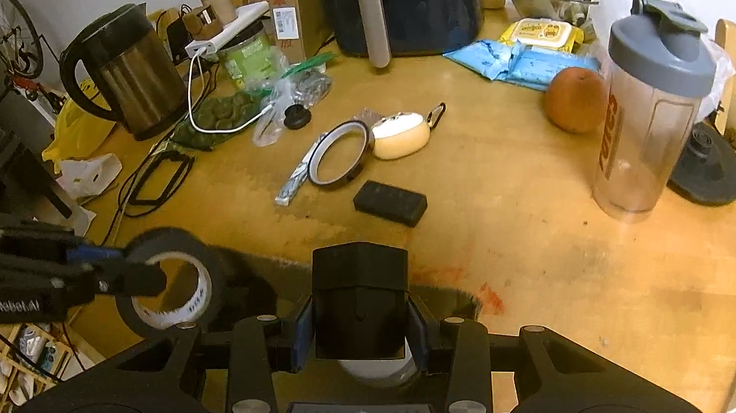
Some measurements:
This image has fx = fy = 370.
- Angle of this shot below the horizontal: 47 degrees
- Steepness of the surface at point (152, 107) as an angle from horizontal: 84 degrees
